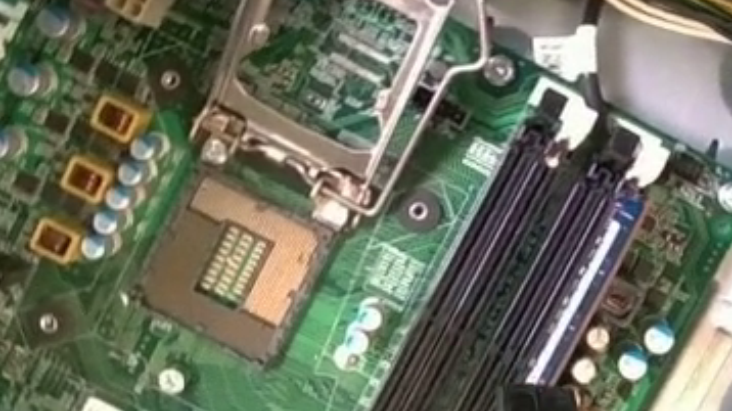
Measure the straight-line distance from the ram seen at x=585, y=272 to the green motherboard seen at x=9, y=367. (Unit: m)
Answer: 0.160 meters.
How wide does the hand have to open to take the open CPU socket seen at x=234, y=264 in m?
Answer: 0.042 meters.
